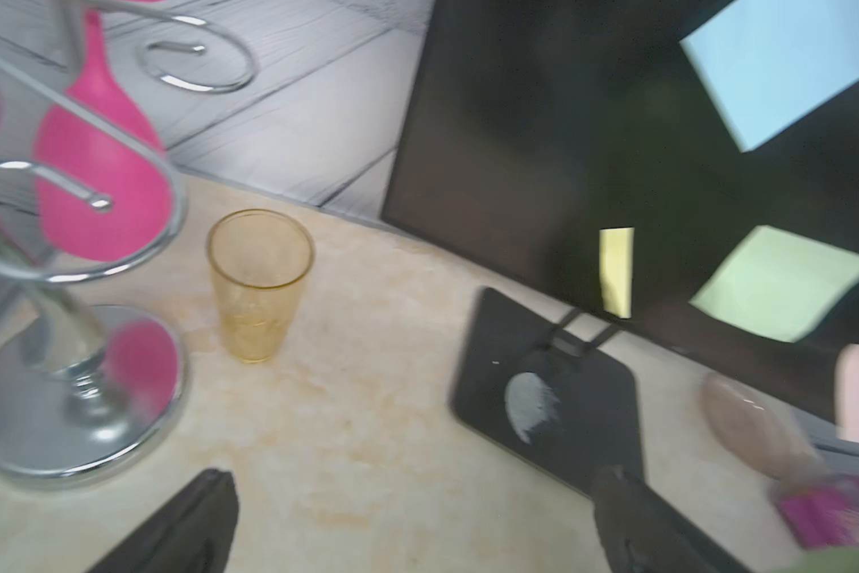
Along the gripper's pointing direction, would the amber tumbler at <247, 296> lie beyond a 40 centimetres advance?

Nope.

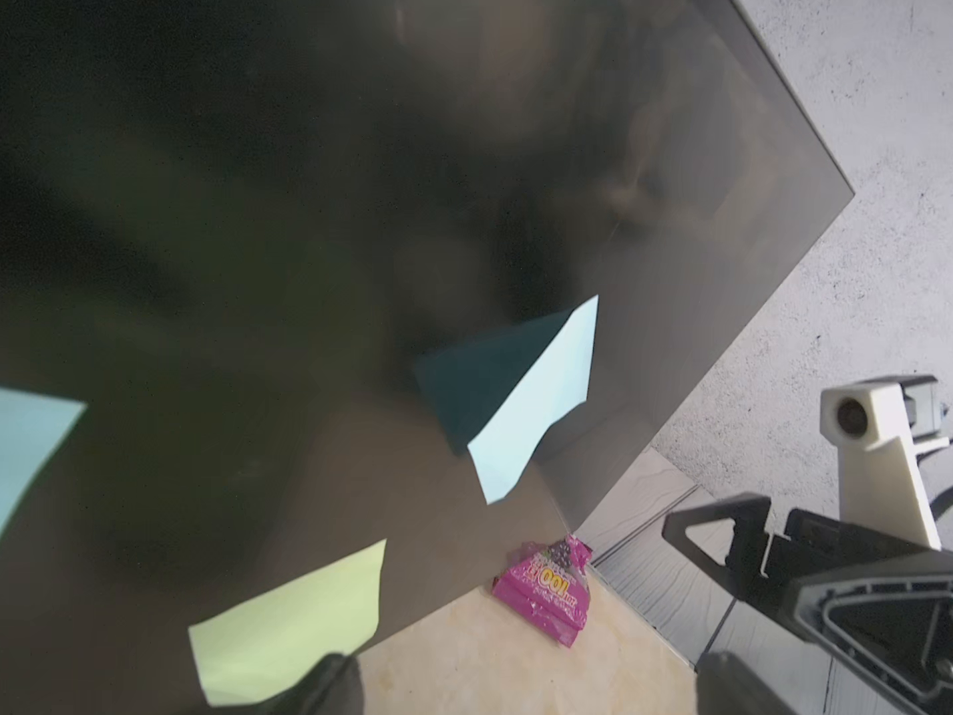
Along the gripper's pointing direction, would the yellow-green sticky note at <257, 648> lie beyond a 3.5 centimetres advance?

Yep.

